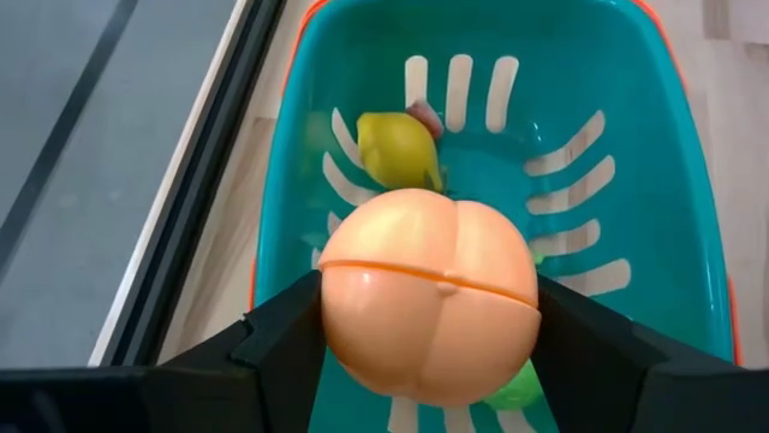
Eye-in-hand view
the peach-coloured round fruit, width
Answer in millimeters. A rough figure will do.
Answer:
~49 millimeters.
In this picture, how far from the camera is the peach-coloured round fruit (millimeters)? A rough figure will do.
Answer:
~81 millimeters.
